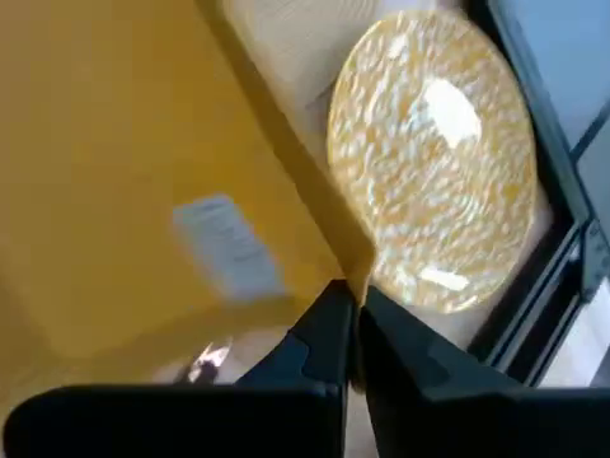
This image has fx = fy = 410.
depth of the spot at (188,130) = 8.7 inches
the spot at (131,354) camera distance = 8.1 inches
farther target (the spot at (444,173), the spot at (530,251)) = the spot at (530,251)
